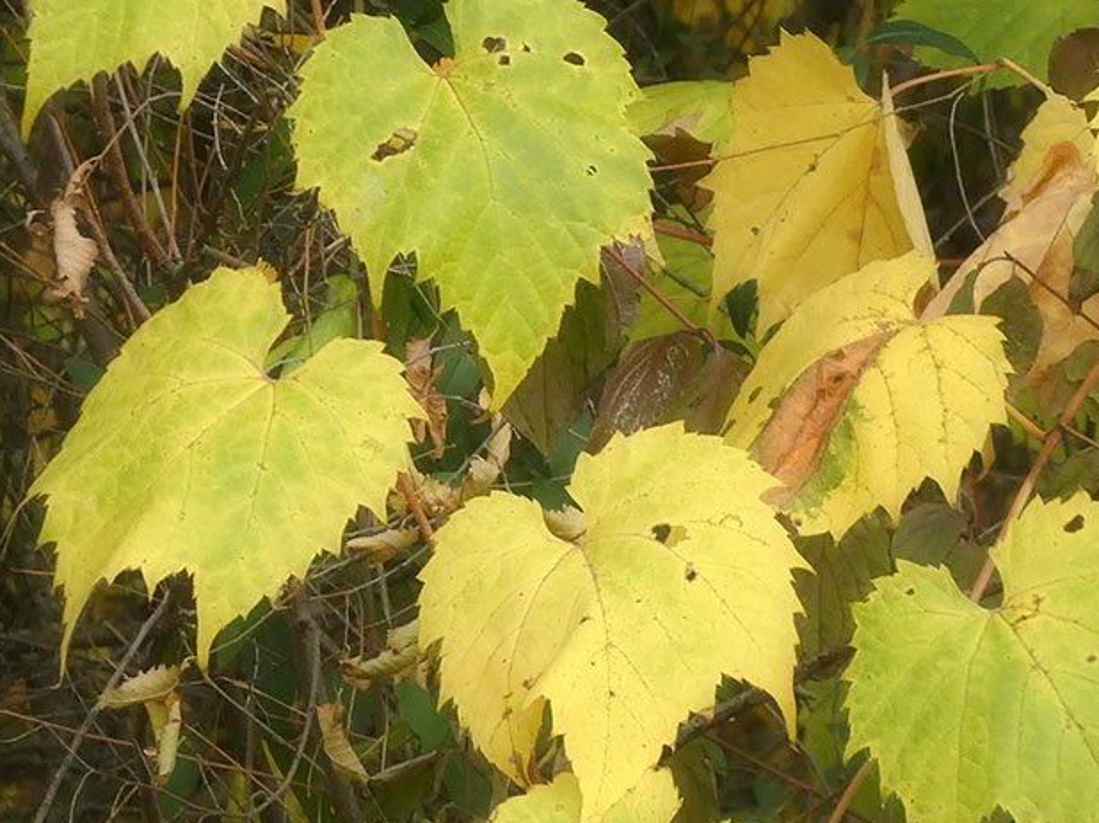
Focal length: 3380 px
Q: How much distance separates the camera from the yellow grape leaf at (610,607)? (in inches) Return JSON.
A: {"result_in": 32.6}
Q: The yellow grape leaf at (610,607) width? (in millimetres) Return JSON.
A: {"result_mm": 91}
